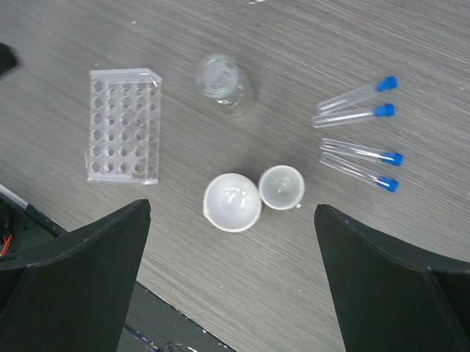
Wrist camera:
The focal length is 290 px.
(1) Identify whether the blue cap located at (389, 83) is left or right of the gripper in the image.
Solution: right
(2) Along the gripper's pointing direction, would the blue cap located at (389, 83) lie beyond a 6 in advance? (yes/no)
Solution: yes
